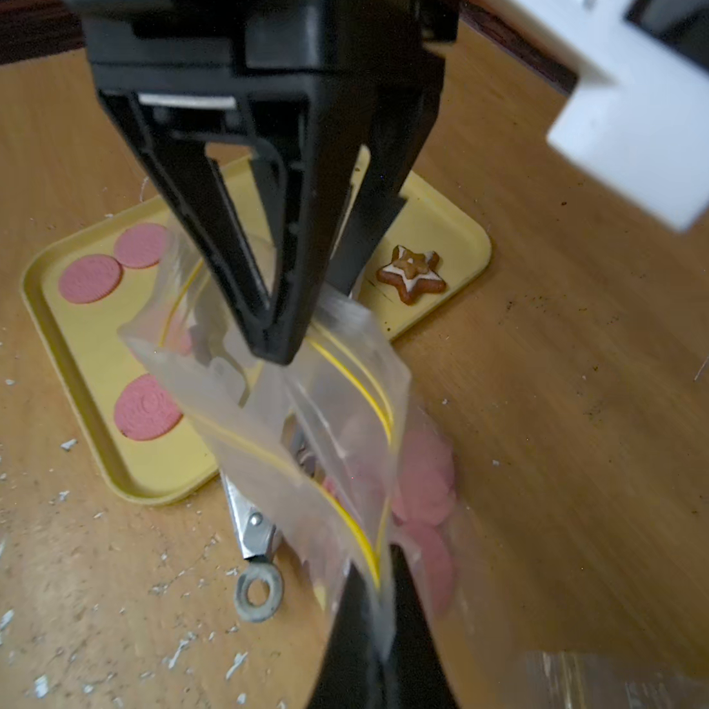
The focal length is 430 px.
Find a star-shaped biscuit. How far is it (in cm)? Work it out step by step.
Pixel: (409, 273)
Edges: (392, 254), (436, 292)
Span in the image = √((436 - 392)² + (292 - 254)²) = 58 px
Physical span ≈ 4.3 cm
Distance = focal length · physical span / span in the image = 430 · 4.3 / 58 = 31.9 cm
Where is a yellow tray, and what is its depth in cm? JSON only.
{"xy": [156, 469], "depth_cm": 25.4}
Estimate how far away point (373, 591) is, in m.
0.079
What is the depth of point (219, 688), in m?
0.203
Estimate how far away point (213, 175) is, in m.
0.113
